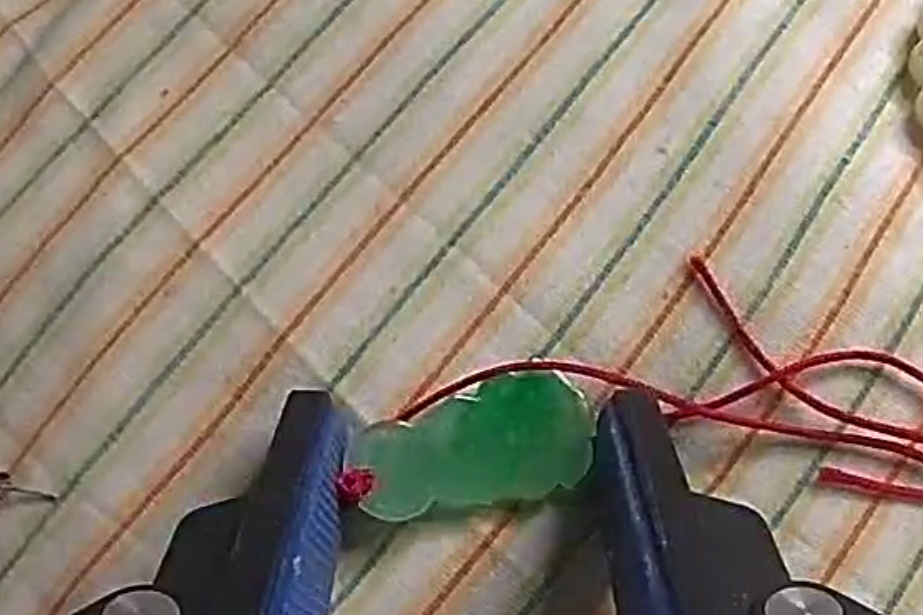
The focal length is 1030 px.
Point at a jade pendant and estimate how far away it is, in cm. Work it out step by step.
Location: (485, 467)
Endpoints: (466, 391), (483, 512)
Apparent span = √((483 - 466)² + (512 - 391)²) = 122 px
Real span ≈ 1.5 cm
Depth = focal length × real span / apparent span = 1030 × 1.5 / 122 = 12.7 cm
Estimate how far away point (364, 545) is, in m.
0.119
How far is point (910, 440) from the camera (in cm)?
12.0
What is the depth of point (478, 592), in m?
0.116
